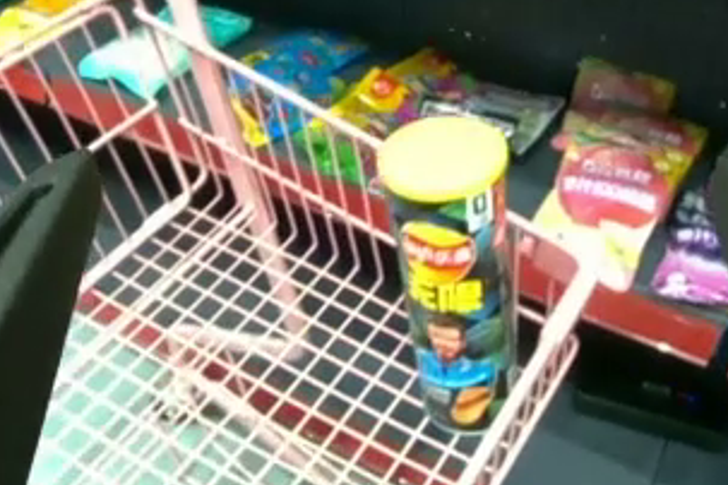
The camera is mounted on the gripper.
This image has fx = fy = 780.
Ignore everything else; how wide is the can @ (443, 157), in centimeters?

around 6.0 centimeters

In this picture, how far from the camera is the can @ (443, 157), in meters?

around 0.414 meters

